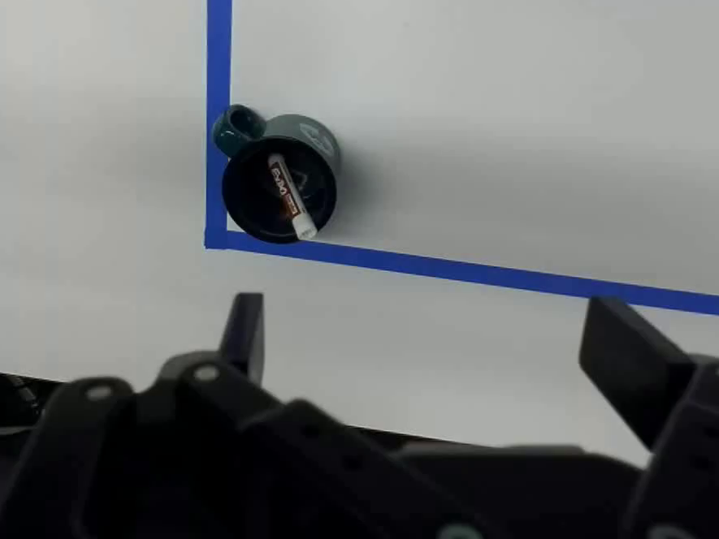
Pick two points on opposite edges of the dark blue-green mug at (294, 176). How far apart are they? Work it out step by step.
True size ≈ 9.9 cm
Edge pixels: (224, 170), (335, 180)
Apparent size = √((335 − 224)² + (180 − 170)²) = 111 px
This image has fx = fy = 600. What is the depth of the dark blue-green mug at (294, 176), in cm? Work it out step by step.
Distance from the camera = focal length × true size ÷ apparent size = 600 × 9.9 ÷ 111 = 53.5 cm
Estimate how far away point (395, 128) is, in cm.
58.1
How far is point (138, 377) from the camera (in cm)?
77.6
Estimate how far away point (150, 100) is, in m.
0.599
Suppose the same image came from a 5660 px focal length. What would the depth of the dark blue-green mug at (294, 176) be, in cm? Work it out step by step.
Distance from the camera = focal length × true size ÷ apparent size = 5660 × 9.9 ÷ 111 = 504.8 cm
